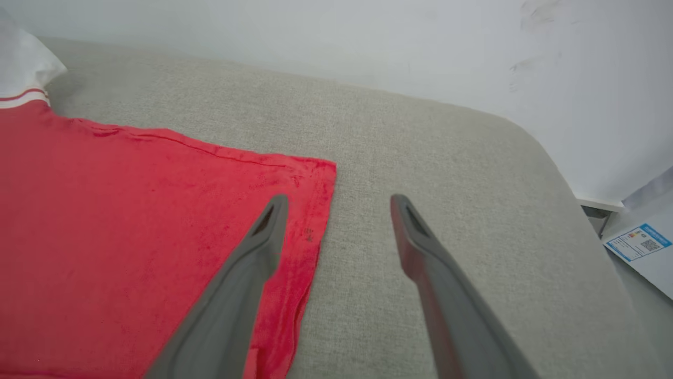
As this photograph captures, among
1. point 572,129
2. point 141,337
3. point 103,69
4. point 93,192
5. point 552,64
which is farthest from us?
point 572,129

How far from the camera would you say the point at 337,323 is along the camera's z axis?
0.531 ft

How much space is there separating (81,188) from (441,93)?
57.5cm

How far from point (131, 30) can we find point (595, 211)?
128.5 cm

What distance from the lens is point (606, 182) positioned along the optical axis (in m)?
0.653

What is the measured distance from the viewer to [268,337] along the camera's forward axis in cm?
14.9

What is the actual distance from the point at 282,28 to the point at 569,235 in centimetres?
53.3

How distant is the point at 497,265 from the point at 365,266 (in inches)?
4.42

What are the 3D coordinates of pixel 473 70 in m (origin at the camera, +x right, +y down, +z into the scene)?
(0.270, -0.227, 0.492)

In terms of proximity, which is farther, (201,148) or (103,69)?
(103,69)

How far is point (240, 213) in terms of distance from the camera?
0.195 meters

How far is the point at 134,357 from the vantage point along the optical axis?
134 millimetres

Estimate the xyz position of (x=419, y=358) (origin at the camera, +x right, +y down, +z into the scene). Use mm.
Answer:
(53, 107, 158)

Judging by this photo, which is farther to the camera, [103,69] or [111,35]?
[111,35]

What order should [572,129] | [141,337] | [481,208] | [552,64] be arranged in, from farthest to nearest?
1. [572,129]
2. [552,64]
3. [481,208]
4. [141,337]

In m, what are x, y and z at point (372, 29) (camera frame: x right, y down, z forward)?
(0.068, -0.287, 0.463)

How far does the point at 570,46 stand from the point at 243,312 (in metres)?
0.650

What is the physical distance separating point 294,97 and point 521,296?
30.4 cm

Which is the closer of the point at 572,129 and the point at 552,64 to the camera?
the point at 552,64

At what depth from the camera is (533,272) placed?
8.24 inches

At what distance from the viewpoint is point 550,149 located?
601 mm

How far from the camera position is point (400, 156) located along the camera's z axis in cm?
27.1

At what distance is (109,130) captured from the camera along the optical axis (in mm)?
226
